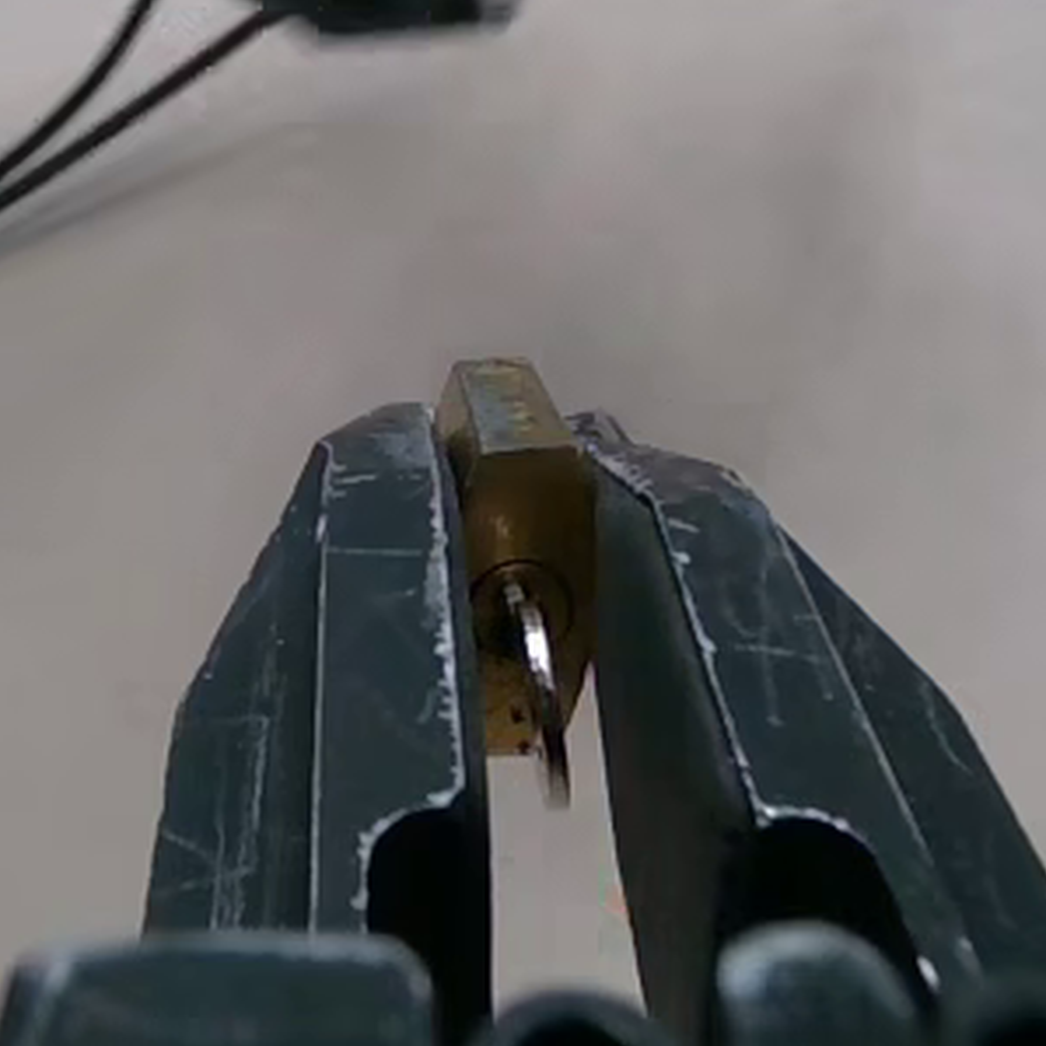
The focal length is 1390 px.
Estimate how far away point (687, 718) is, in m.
0.067
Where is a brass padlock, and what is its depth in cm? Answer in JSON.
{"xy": [509, 481], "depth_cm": 9.0}
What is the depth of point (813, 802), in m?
0.061
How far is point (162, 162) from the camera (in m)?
0.365
